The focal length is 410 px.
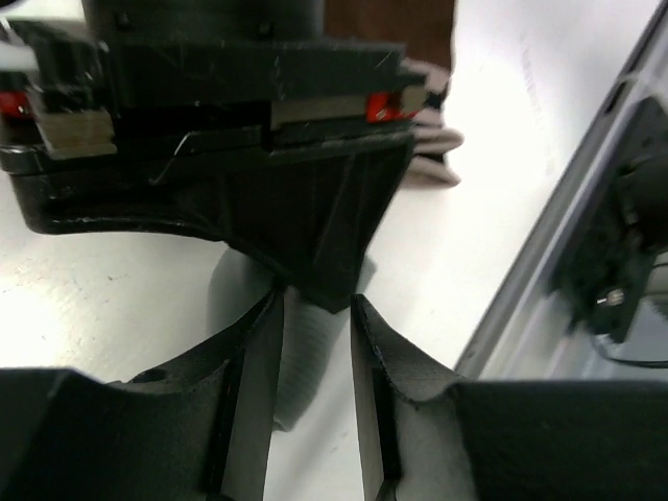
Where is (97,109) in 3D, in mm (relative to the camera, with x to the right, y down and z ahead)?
(-37, -23, 64)

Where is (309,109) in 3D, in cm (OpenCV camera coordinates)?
(-0.5, -3.4, 9.6)

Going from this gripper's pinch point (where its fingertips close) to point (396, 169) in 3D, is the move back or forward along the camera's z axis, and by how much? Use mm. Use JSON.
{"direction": "back", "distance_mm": 20}

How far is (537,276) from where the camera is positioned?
0.251 metres

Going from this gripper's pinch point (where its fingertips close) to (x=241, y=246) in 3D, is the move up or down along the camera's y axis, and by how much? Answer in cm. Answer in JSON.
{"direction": "up", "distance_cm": 1.9}

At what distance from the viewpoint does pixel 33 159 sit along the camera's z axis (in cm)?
6.8

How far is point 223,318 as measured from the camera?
0.561 ft

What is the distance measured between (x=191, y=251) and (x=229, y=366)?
10.0 centimetres

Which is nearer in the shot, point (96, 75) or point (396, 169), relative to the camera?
point (96, 75)

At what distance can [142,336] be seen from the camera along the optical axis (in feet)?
0.520

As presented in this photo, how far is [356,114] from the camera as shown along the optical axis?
106 mm

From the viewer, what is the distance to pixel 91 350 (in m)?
0.151

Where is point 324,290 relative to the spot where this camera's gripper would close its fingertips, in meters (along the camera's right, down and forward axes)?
(0.003, -0.004, 0.003)

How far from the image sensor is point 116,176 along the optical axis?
0.077 metres

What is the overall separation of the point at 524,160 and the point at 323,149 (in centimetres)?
20.6

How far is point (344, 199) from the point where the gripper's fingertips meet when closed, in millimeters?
40

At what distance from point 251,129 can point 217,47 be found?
2.0 cm

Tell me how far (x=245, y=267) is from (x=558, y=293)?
0.654 feet

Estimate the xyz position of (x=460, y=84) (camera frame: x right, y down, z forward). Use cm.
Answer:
(7.8, -10.3, 24.8)

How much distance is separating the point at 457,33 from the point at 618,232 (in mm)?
169

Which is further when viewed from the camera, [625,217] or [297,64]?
[625,217]

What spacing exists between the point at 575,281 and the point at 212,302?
21.6 centimetres

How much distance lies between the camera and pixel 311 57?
0.084 meters

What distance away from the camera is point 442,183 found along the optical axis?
8.80 inches

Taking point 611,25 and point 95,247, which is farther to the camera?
point 611,25

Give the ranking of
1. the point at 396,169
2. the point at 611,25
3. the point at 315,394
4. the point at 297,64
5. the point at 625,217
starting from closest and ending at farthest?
the point at 297,64, the point at 396,169, the point at 315,394, the point at 625,217, the point at 611,25

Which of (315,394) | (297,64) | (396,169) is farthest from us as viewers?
(315,394)
